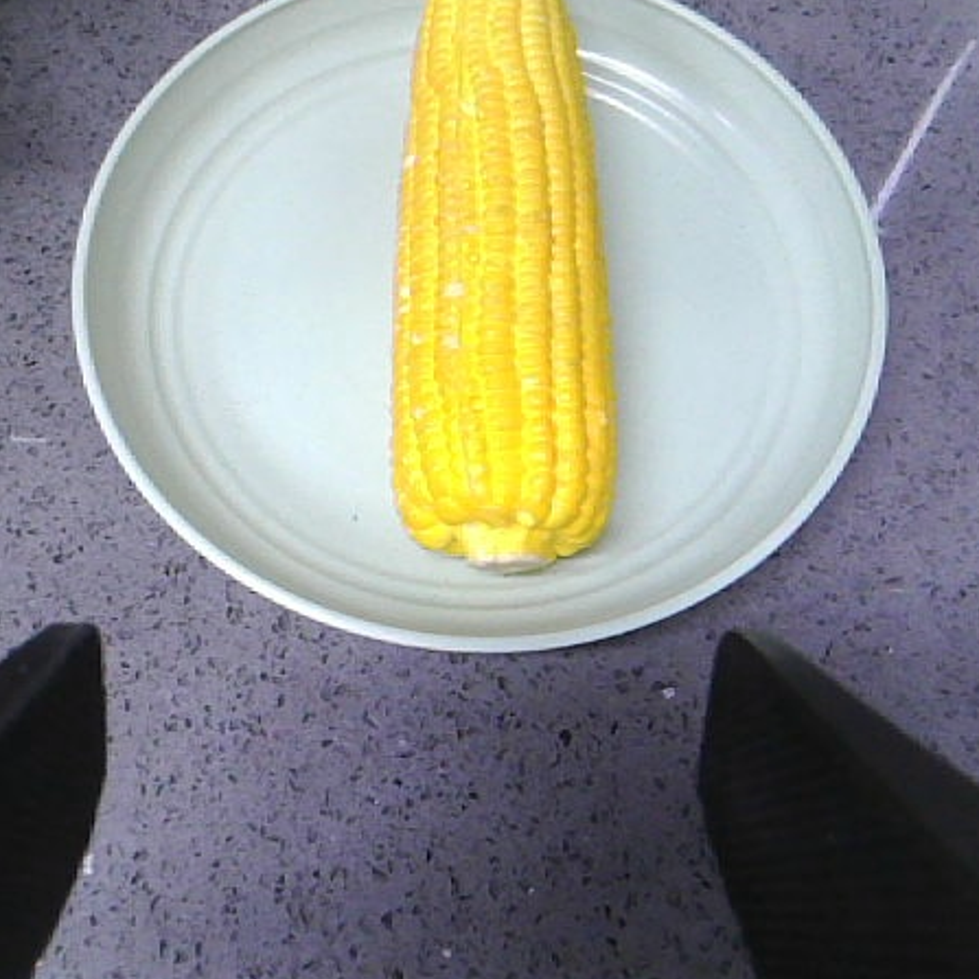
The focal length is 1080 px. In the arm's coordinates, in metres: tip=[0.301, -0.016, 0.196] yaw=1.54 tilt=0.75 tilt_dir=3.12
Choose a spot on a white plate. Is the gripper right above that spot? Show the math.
White plate: pixel (233, 257)
Where the gripper would land: (411, 786)
Offset right in the picture: about -0.048 m
Offset up in the picture: about 0.133 m
Picture right, in the arm's axes = (cos(yaw), sin(yaw)) = (cos(1.54), sin(1.54)) = (0.031, 1.000)
Picture up, in the arm's axes = (-sin(yaw), cos(yaw)) = (-1.000, 0.031)
Move = offset right * picture right + offset up * picture up = -0.048 * (0.031, 1.000) + 0.133 * (-1.000, 0.031) = (-0.134, -0.044) m
Goal = tip + move = (0.301, -0.016) + (-0.134, -0.044) = (0.167, -0.060) m
Distance to move = sqrt((-0.134)^2 + (-0.044)^2) = 0.141 m
Lined up (within 0.02 m)? 0.141 >= 0.02, so no
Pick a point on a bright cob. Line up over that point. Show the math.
Bright cob: pixel (500, 355)
Where the gripper would land: (411, 786)
Offset right in the picture: about 0.017 m
Offset up in the picture: about 0.084 m
Picture right, in the arm's axes = (cos(yaw), sin(yaw)) = (cos(1.54), sin(1.54)) = (0.031, 1.000)
Picture up, in the arm's axes = (-sin(yaw), cos(yaw)) = (-1.000, 0.031)
Move = offset right * picture right + offset up * picture up = 0.017 * (0.031, 1.000) + 0.084 * (-1.000, 0.031) = (-0.083, 0.020) m
Goal = tip + move = (0.301, -0.016) + (-0.083, 0.020) = (0.218, 0.004) m
Distance to move = sqrt((-0.083)^2 + 0.020^2) = 0.085 m
Lined up before the move (within 0.02 m)? 0.085 >= 0.02, so no
